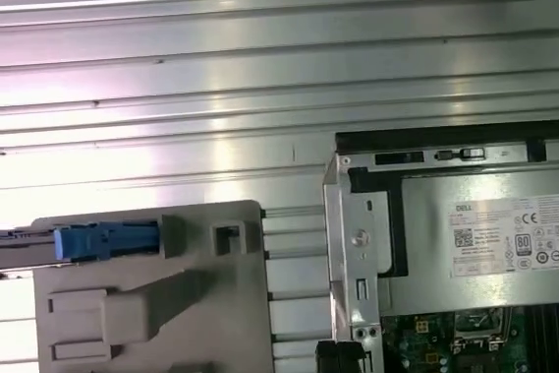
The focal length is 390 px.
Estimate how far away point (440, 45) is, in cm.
38.8
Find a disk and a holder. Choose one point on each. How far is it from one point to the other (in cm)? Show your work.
Disk: at (103, 241), depth ≈ 24.2 cm
Holder: at (148, 303), depth ≈ 23.1 cm
Gap in the image plane ≈ 4.9 cm
Depth gap = 24.2 − 23.1 = 1.1 cm
Total distance = √(gap in the image plane² + depth gap²) = √(4.9² + 1.1²) = 5.0 cm
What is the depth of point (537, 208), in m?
0.22
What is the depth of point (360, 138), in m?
0.21
